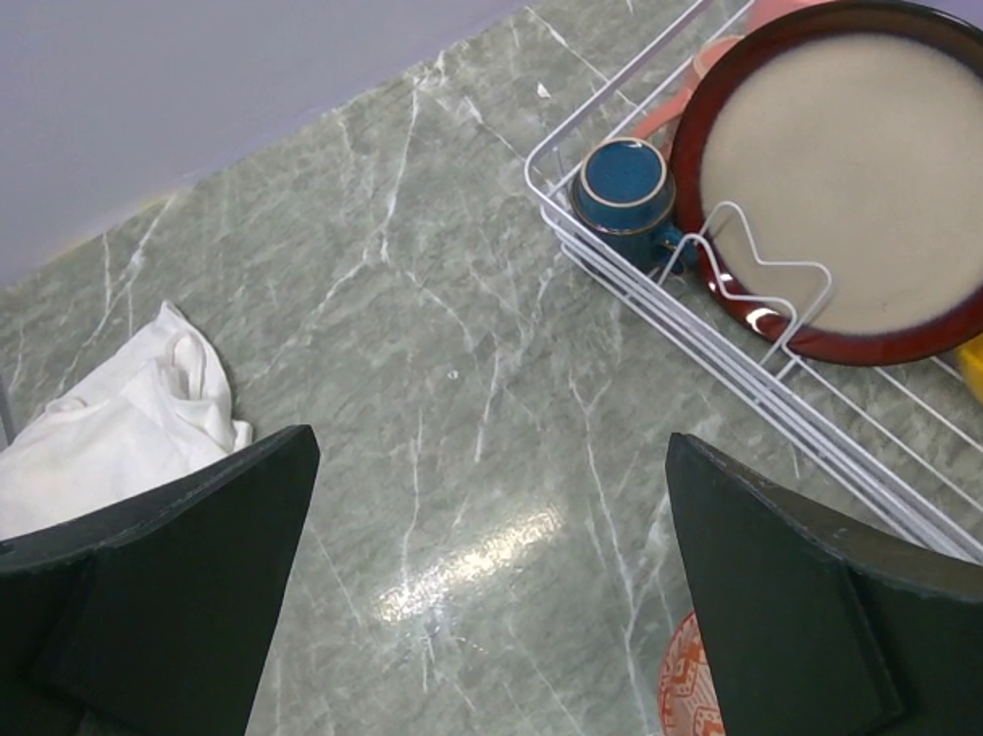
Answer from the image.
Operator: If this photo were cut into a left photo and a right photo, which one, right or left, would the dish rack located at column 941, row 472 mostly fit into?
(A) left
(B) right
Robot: (B)
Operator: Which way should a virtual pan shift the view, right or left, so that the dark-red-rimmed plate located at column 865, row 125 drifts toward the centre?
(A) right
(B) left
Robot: (A)
